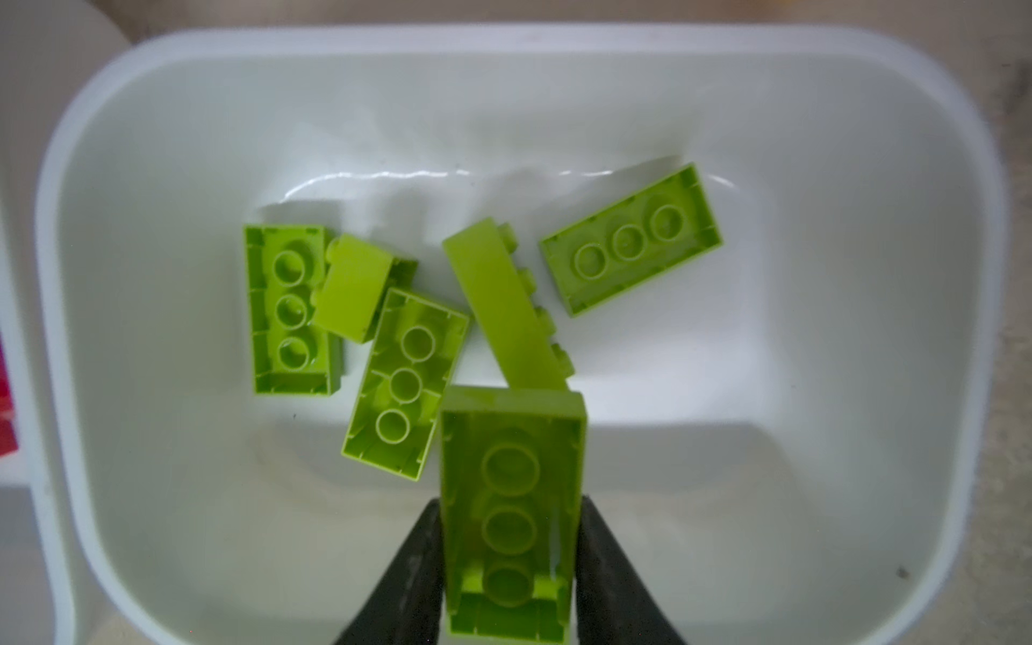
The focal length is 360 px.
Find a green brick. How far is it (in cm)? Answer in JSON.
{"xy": [653, 229], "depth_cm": 14.0}
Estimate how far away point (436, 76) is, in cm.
9.5
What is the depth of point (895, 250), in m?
0.109
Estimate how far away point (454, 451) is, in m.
0.082
